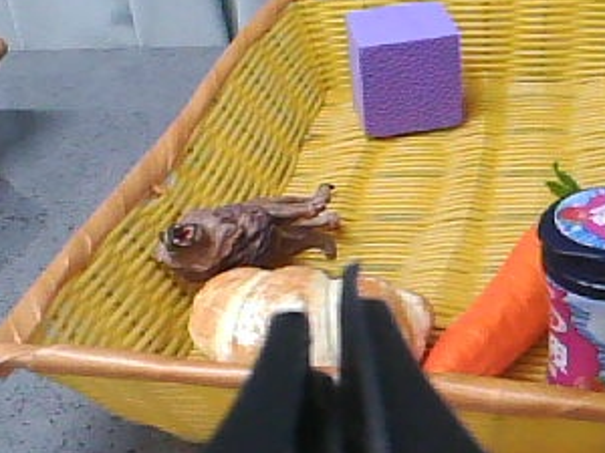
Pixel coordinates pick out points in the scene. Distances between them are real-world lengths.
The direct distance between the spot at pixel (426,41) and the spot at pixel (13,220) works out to 0.262 m.
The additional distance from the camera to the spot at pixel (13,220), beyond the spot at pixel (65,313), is 0.194 m.
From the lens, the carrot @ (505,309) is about 0.393 m away.
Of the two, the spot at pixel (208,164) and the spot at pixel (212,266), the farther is the spot at pixel (208,164).
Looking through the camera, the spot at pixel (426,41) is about 0.557 m away.
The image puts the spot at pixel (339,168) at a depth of 0.574 m.
